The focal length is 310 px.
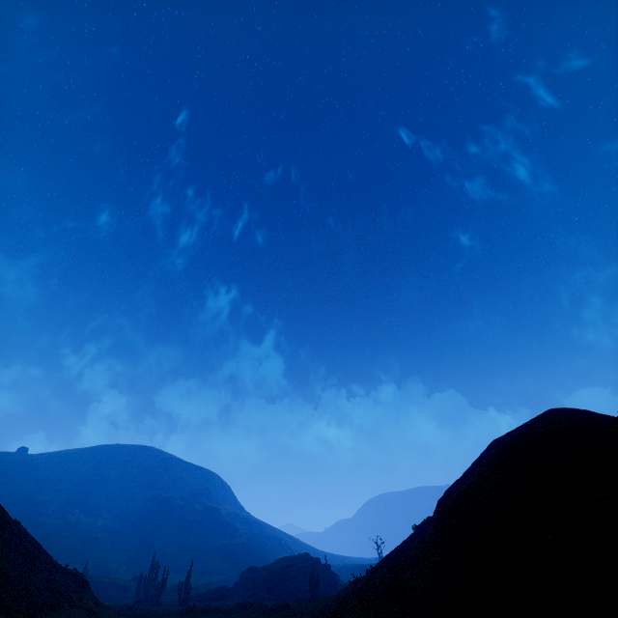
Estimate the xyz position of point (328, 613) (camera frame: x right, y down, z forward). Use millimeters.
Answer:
(897, 13803, 14000)

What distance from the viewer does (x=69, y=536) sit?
70312mm

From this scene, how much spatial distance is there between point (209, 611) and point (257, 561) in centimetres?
6164

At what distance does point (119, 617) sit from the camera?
1769cm

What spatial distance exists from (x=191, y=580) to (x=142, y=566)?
12.4 m

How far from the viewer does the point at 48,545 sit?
66000 millimetres

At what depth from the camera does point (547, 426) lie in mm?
4664

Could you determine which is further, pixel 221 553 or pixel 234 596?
pixel 221 553

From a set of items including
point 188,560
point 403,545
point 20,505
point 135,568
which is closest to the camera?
point 403,545

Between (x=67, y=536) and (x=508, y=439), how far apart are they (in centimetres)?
10039

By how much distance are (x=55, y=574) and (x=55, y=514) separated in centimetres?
8638

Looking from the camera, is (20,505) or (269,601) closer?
(269,601)

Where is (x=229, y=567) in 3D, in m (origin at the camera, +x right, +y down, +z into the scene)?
(-17.64, 57.21, 68.44)

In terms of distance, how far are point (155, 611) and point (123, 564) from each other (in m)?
55.8

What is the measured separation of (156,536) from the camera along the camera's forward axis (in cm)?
7481

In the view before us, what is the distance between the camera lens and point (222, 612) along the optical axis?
2216cm

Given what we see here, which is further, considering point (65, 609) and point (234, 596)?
point (234, 596)

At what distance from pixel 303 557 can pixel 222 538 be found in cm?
4535

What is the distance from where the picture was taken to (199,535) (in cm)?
7781

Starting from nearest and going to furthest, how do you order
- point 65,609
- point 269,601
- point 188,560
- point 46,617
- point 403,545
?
point 403,545 → point 46,617 → point 65,609 → point 269,601 → point 188,560

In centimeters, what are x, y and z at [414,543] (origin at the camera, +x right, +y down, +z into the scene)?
(334, 740, 977)

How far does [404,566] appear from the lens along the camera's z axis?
849 centimetres

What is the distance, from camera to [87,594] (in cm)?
1927
